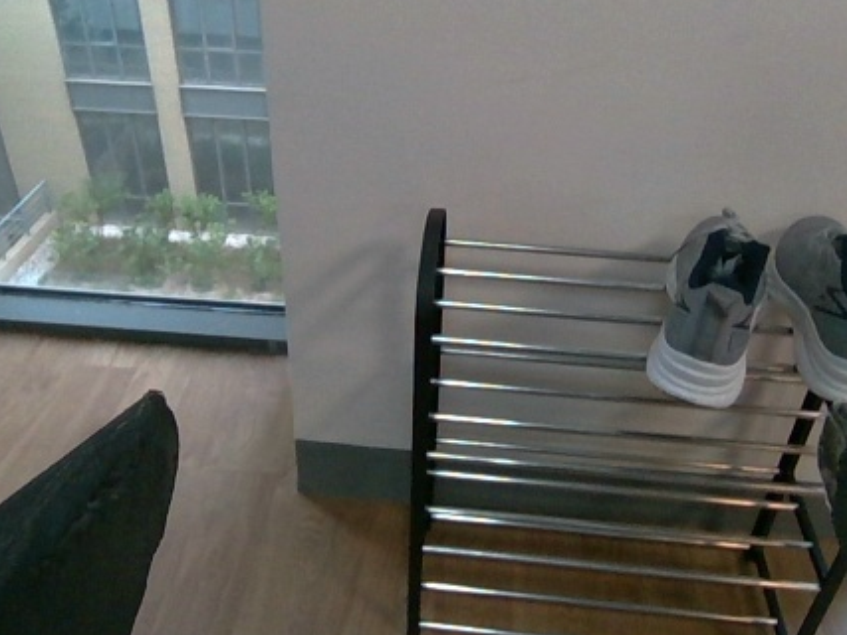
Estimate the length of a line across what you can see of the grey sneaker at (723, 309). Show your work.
Real size ≈ 7.3 cm
Edges: (670, 297), (755, 317)
Size in the image = √((755 - 670)² + (317 - 297)²) = 87 px
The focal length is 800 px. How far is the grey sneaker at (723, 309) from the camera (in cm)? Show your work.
Distance from the camera = focal length × real size / size in the image = 800 × 7.3 / 87 = 67.1 cm
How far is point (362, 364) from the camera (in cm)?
97.5
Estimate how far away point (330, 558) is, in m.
1.034
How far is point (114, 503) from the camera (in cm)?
8.2
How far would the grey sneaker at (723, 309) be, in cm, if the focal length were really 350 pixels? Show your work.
Distance from the camera = focal length × real size / size in the image = 350 × 7.3 / 87 = 29.4 cm
